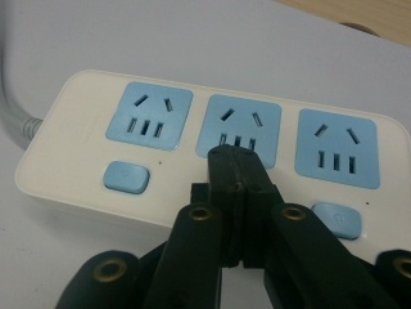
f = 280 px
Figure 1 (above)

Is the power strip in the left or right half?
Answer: left
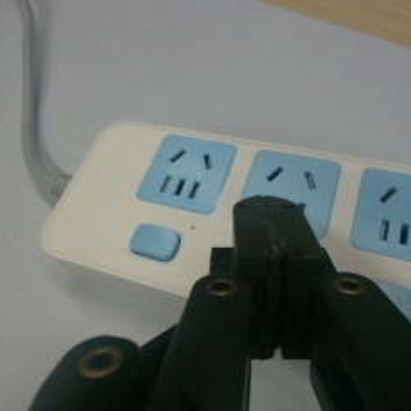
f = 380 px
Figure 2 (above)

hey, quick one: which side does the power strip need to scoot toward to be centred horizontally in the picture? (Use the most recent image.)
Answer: right
